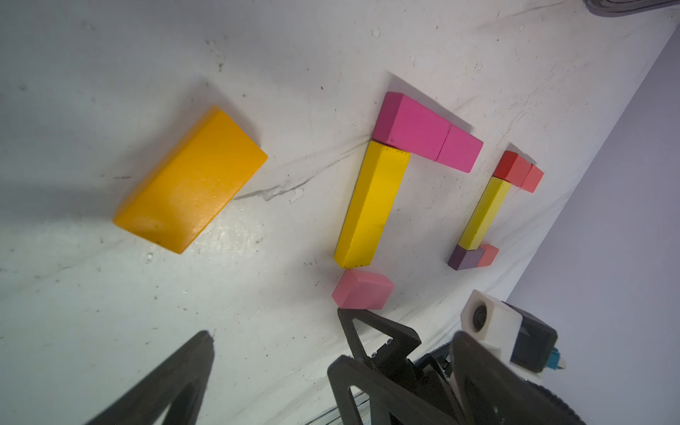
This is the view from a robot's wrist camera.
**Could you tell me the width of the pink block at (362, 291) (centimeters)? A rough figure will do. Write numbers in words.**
Three centimetres

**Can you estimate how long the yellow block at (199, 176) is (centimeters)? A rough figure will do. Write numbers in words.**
Six centimetres

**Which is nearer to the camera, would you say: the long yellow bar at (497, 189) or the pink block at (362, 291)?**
The pink block

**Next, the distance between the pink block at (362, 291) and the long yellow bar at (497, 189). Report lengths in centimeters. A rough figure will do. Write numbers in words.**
Twenty centimetres

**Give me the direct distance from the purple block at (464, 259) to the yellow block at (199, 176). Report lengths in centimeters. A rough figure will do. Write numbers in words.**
Thirty-one centimetres

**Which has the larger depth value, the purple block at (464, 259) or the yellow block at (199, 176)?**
The purple block

